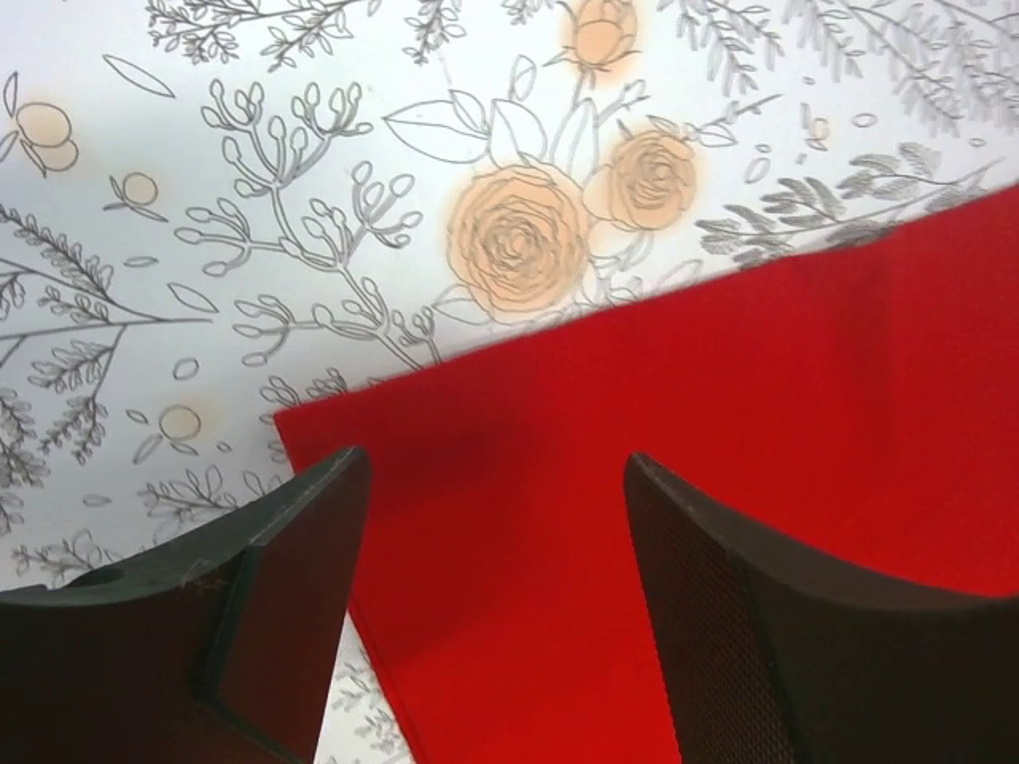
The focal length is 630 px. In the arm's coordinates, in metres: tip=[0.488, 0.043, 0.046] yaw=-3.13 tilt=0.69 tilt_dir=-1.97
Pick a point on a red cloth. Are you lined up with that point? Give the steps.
Red cloth: at (830, 390)
Spot straight below the gripper: (463, 429)
Offset right in the picture ≈ 0.125 m
Offset up in the picture ≈ 0.003 m
Picture right, in the arm's axes = (cos(yaw), sin(yaw)) = (cos(-3.13), sin(-3.13)) = (-1.000, -0.012)
Picture up, in the arm's axes = (-sin(yaw), cos(yaw)) = (0.012, -1.000)
Move = offset right * picture right + offset up * picture up = 0.125 * (-1.000, -0.012) + 0.003 * (0.012, -1.000) = (-0.125, -0.005) m
Goal = tip + move = (0.488, 0.043) + (-0.125, -0.005) = (0.363, 0.038) m
Length of the move = sqrt((-0.125)^2 + (-0.005)^2) = 0.125 m
Lined up (within 0.02 m)? 0.125 >= 0.02, so no
